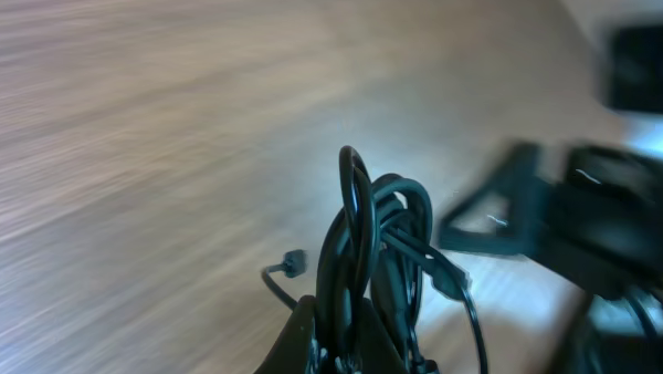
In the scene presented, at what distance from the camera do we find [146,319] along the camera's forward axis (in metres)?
0.23

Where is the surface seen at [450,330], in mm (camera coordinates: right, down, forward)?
(110, 132, 327)

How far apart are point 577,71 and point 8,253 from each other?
78.6cm

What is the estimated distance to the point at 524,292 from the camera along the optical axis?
387mm

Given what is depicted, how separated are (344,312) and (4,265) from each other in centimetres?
21.9

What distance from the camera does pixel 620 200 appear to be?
0.525 feet

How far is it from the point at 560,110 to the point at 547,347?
0.36 metres

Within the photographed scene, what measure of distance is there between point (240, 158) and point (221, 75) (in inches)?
2.95

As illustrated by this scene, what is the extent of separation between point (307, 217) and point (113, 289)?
143 millimetres

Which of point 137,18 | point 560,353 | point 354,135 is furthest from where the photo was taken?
point 560,353

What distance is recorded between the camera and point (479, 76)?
0.47m

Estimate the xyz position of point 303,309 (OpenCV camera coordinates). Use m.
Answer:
(-0.007, 0.029, 0.084)

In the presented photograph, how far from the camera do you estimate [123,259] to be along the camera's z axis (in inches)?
9.01

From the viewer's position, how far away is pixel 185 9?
306 mm

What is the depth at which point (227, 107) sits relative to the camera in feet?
0.97

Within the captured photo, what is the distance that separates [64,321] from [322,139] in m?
0.22

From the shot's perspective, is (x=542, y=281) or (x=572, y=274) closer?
(x=572, y=274)

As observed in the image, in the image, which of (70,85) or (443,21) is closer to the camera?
(70,85)

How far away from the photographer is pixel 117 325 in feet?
0.71

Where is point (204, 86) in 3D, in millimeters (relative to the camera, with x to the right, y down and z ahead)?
(-102, -81, 292)

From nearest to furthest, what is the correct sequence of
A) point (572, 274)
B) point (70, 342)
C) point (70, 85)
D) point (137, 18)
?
1. point (572, 274)
2. point (70, 342)
3. point (70, 85)
4. point (137, 18)

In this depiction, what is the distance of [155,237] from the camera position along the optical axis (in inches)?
9.50

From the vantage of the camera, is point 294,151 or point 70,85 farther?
point 294,151
